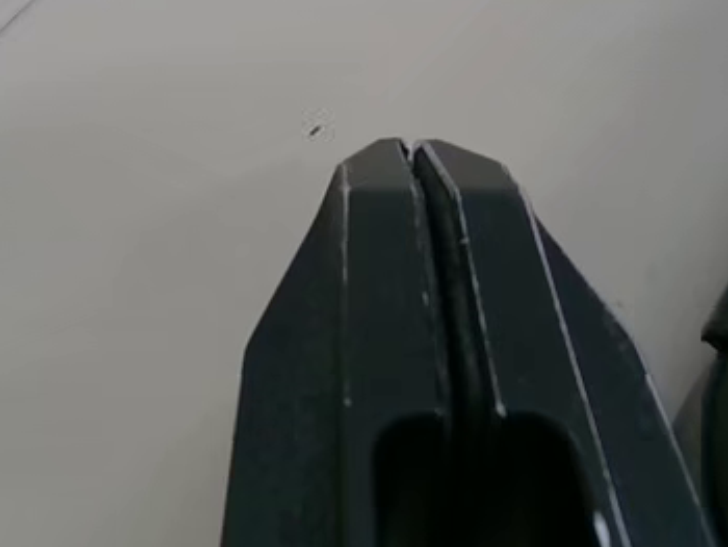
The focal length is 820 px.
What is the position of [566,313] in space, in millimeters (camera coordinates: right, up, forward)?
(16, -3, 65)

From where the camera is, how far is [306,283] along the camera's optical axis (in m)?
0.067

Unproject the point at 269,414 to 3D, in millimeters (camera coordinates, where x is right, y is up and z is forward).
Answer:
(-7, -10, 60)

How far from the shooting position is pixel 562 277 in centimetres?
6.7

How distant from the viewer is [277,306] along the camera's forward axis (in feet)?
0.217

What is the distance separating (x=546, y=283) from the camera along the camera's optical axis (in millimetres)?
66

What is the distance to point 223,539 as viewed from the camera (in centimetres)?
5.6

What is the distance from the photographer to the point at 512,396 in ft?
0.194

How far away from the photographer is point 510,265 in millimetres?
67

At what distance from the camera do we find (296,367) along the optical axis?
0.204ft

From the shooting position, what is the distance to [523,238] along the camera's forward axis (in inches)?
2.72
